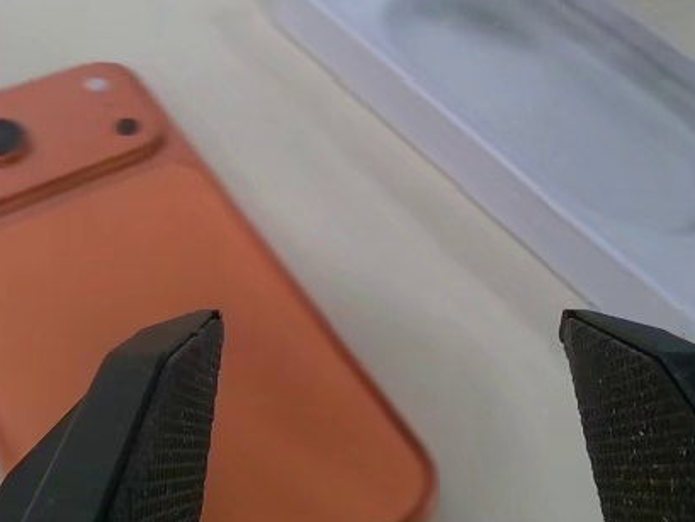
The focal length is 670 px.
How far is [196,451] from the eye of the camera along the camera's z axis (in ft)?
0.286

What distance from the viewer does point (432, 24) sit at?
0.835 ft

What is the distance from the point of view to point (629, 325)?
0.305 ft

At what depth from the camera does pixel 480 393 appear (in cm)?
17.2

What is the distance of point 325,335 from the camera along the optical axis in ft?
0.530

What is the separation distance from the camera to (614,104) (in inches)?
9.58

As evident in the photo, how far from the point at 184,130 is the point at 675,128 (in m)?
0.171

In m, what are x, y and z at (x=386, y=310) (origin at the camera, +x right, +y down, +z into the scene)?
(0.011, 0.013, 0.184)

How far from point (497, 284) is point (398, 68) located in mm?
78

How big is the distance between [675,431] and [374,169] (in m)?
0.150

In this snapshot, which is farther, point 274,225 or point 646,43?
point 646,43

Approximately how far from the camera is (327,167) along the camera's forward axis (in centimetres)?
21.1

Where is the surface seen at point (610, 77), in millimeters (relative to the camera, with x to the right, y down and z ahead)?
(98, -68, 252)

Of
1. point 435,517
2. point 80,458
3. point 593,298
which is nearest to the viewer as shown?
point 80,458

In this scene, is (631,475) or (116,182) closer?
(631,475)

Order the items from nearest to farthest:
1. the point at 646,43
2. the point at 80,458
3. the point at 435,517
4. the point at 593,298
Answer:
the point at 80,458, the point at 435,517, the point at 593,298, the point at 646,43

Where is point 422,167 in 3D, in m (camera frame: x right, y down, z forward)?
(0.024, -0.030, 0.215)

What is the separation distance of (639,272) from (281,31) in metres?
0.148

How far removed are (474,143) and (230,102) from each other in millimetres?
80

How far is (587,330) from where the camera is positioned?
0.321ft

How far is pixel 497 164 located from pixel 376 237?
43 millimetres

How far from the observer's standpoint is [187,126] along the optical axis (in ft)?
0.697

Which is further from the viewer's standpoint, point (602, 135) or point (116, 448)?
point (602, 135)
